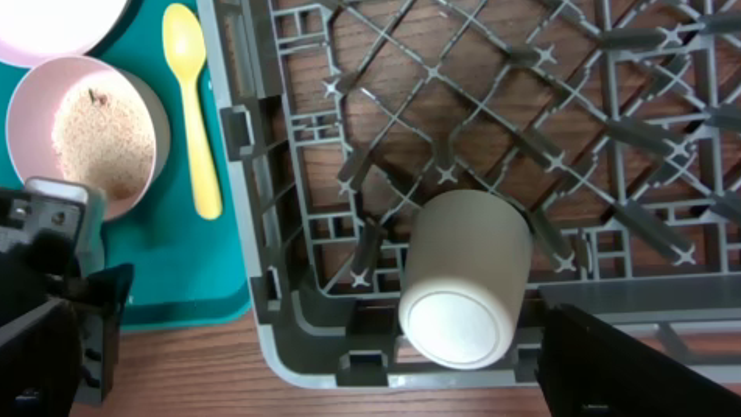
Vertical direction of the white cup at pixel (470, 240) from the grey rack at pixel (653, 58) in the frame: down
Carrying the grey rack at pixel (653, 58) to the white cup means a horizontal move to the left in the frame.
